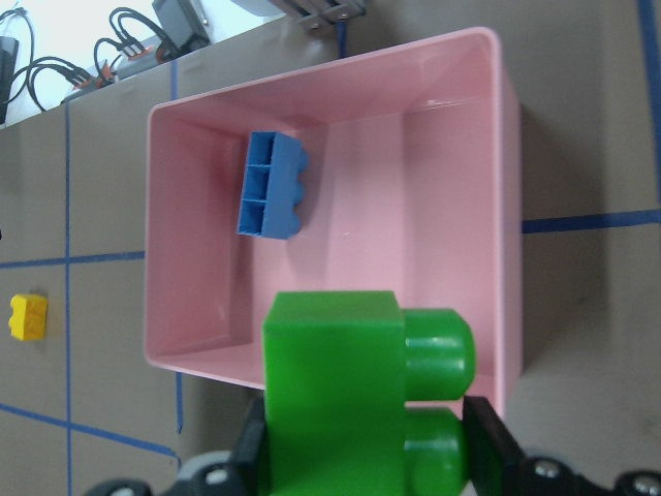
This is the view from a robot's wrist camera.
Query: Length of the yellow block at (28, 317) (longest side)? Tell me briefly.
Result: The overall length of the yellow block at (28, 317) works out to 0.069 m.
Query: Find the true width of the yellow block at (28, 317). Tell me briefly.
Result: Side to side, the width of the yellow block at (28, 317) is about 0.047 m.
Query: Can you tell how far the yellow block at (28, 317) is from the camera? Tell me briefly.
Result: The camera is separated from the yellow block at (28, 317) by 0.716 m.
